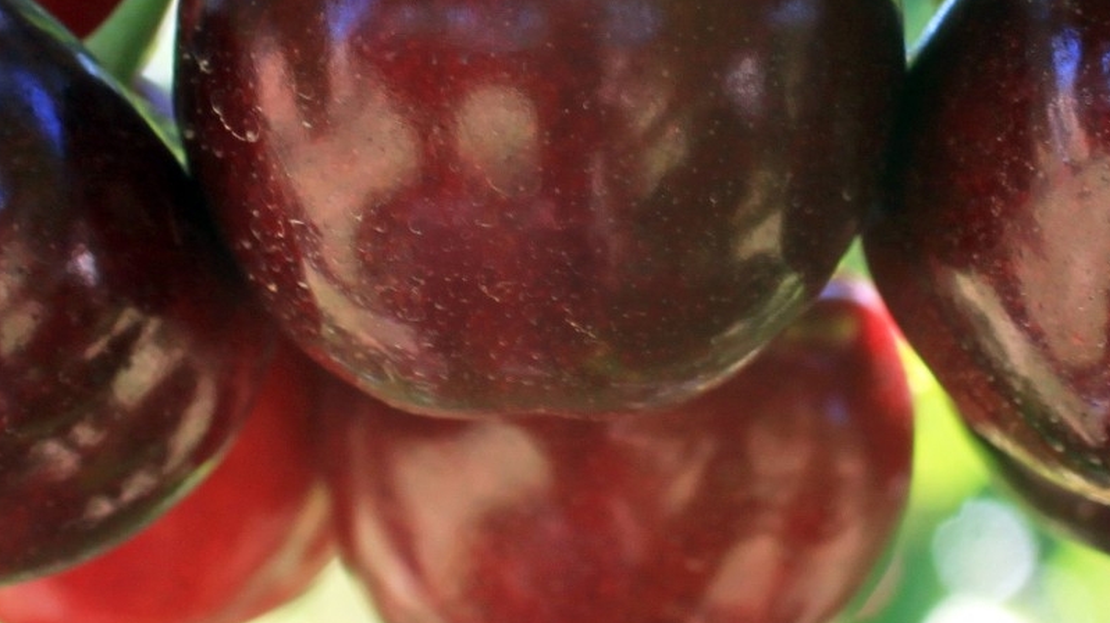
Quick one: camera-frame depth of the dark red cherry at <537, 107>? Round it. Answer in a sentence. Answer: The depth of the dark red cherry at <537, 107> is 5 inches.
